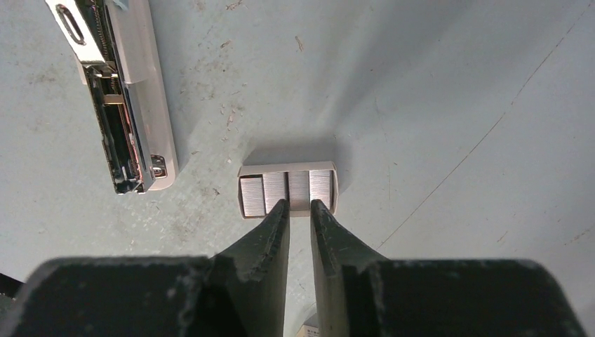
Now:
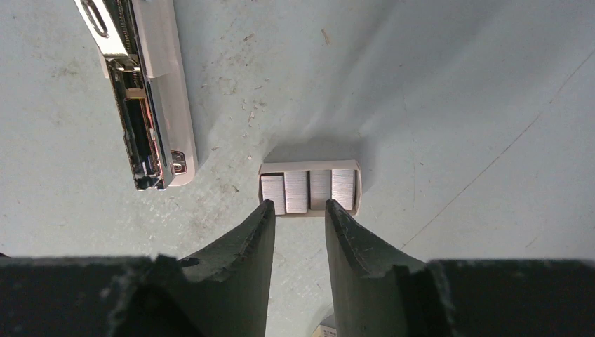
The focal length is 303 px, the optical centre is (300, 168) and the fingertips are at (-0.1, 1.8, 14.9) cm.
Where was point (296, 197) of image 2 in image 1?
[275, 198]
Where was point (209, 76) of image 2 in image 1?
[187, 81]
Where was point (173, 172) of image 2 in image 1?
[153, 176]
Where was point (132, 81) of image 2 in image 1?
[110, 87]
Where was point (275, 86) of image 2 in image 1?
[252, 90]
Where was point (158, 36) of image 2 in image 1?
[135, 43]
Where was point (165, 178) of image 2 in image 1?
[145, 182]
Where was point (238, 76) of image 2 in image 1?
[216, 81]
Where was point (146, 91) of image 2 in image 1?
[124, 97]
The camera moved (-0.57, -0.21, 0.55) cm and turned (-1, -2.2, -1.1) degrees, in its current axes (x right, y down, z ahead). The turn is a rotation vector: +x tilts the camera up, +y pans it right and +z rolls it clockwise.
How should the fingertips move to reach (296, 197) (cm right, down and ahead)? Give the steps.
In image 1: (275, 198)
Lens distortion: small
Without the rotation = (275, 198) rotated by (1, 2.2, 1.1) degrees = (286, 192)
Shift in x = 286 - 296 = -10 px
Pixels from centre = 286 - 300 = -14 px
Depth = (focal length * move right - pixels from centre * move ahead) / shift = (303 * (-0.57) - (-14) * 0.55) / (-10) = (-172.71 - (-7.7)) / (-10) = -165.01 / (-10) = 16.5 cm
Right of the camera = (x - centre x) * depth / focal length = (296 - 300) * 16.5 / 303 = -0.2 cm
Down from the camera = (y - centre y) * depth / focal length = (197 - 168) * 16.5 / 303 = 1.6 cm
From the fingertips = (right, down, depth) - fingertips = (-0.2, 1.6, 16.5) - (-0.1, 1.8, 14.9) = (-0.1, -0.2, 1.6) cm
Between the fingers? maybe
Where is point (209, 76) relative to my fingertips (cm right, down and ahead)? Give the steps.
In image 1: (187, 81)
Lens distortion: small
Without the rotation = (187, 81) rotated by (1, 2.2, 1.1) degrees = (201, 74)
Shift in x = 201 - 209 = -8 px, too small to triangulate
Depth: about 15.4 cm
Right of the camera = (x - centre x) * depth / focal length = (209 - 300) * 15.4 / 303 = -4.6 cm
Down from the camera = (y - centre y) * depth / focal length = (76 - 168) * 15.4 / 303 = -4.7 cm
From the fingertips = (right, down, depth) - fingertips = (-4.6, -4.7, 15.4) - (-0.1, 1.8, 14.9) = (-4.5, -6.5, 0.5) cm
Between the fingers? no
